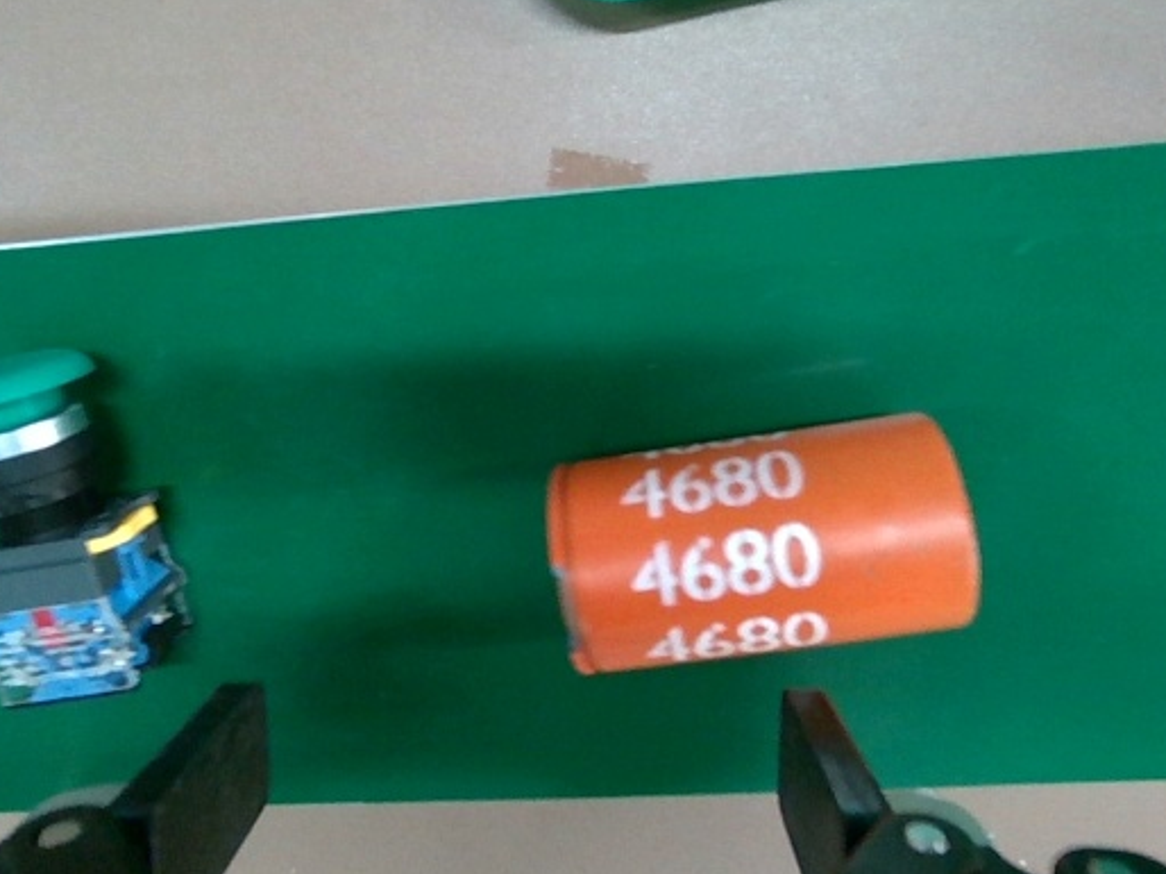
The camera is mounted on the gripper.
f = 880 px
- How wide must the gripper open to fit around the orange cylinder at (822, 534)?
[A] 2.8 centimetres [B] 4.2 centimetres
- B
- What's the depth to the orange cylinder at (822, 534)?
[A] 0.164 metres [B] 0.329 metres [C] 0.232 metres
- A
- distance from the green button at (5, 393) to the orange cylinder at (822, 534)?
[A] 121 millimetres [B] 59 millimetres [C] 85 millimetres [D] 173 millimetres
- D
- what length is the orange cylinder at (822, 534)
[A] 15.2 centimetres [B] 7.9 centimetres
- B
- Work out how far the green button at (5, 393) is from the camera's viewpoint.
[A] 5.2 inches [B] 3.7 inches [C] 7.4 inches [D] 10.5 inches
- C
